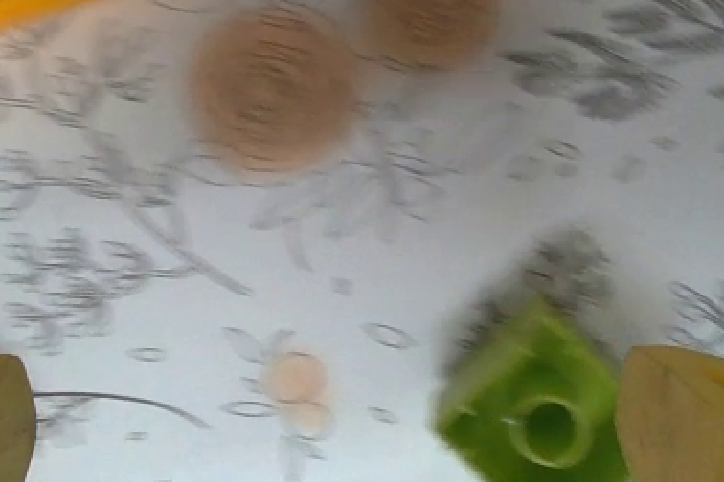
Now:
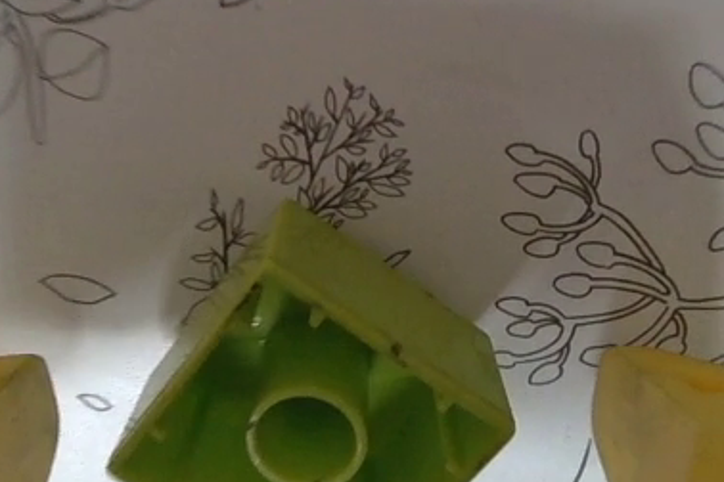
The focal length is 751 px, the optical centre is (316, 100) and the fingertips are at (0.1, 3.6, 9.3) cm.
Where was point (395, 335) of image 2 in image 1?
[607, 375]
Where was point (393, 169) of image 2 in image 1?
[600, 289]
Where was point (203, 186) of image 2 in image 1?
[481, 283]
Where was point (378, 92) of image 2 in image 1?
[597, 241]
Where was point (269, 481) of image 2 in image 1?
[523, 455]
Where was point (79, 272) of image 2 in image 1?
[396, 326]
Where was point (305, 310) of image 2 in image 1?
[560, 346]
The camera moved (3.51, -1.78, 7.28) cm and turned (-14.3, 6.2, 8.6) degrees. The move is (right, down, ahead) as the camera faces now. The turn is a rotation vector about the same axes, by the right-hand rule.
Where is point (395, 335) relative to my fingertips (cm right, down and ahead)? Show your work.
In image 1: (607, 375)
Lens distortion: small
With the camera's turn undone = (607, 375) rotated by (14.3, -6.2, -8.6) degrees = (526, 135)
Parallax in y = 135 - 335 = -200 px
Pixels from centre = 135 - 100 = 35 px
Depth = (focal length × move down - pixels from centre × move ahead) / parallax = (751 × (-1.78) - 35 × 7.28) / (-200) = (-1336.78 - 254.8) / (-200) = -1591.58 / (-200) = 8.0 cm
Right of the camera = (x - centre x) × depth / focal length = (395 - 316) × 8.0 / 751 = 0.8 cm
Down from the camera = (y - centre y) × depth / focal length = (335 - 100) × 8.0 / 751 = 2.5 cm
Offset = (right, down, depth) - fingertips = (0.8, 2.5, 8.0) - (0.1, 3.6, 9.3) = (0.7, -1.1, -1.3) cm
Would closing now pinch that exact spot? maybe
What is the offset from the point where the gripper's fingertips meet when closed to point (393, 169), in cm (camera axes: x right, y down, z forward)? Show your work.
In image 1: (600, 289)
Lens distortion: small
With the camera's turn undone = (600, 289) rotated by (14.3, -6.2, -8.6) degrees = (515, 59)
Parallax in x = 515 - 393 = 122 px
Pixels from centre = 515 - 316 = 199 px
Depth = (focal length × move right - pixels from centre × move ahead) / parallax = (751 × 3.51 - 199 × 7.28) / 122 = (2636.01 - 1448.72) / 122 = 1187.29 / 122 = 9.7 cm
Right of the camera = (x - centre x) × depth / focal length = (393 - 316) × 9.7 / 751 = 1.0 cm
Down from the camera = (y - centre y) × depth / focal length = (169 - 100) × 9.7 / 751 = 0.9 cm
Offset = (right, down, depth) - fingertips = (1.0, 0.9, 9.7) - (0.1, 3.6, 9.3) = (0.9, -2.7, 0.4) cm
Would closing now pinch that exact spot? no
